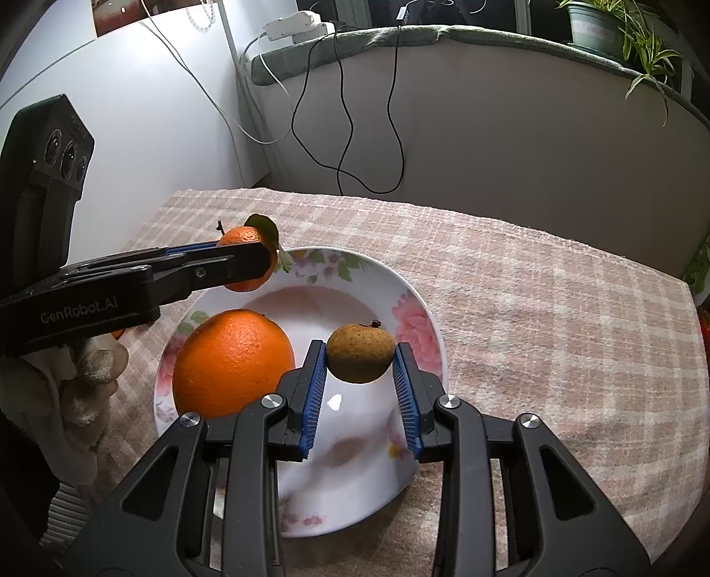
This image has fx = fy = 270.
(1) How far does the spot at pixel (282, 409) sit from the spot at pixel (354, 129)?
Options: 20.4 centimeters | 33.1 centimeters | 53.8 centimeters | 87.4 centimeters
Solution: 53.8 centimeters
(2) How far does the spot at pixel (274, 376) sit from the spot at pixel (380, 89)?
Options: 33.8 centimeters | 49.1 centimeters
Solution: 49.1 centimeters
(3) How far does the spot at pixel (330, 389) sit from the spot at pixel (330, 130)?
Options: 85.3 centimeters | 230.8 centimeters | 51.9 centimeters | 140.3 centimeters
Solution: 51.9 centimeters
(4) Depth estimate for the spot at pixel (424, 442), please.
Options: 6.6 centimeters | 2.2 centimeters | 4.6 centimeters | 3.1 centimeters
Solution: 6.6 centimeters
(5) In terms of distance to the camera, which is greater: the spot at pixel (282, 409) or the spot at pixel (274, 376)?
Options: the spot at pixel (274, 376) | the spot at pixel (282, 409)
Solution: the spot at pixel (274, 376)
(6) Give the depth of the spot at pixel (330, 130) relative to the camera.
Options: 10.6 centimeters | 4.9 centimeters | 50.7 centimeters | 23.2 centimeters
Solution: 50.7 centimeters
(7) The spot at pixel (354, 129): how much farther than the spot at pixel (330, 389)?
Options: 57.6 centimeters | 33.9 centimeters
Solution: 33.9 centimeters
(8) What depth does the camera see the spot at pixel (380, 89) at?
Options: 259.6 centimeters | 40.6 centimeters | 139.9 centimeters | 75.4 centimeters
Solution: 40.6 centimeters
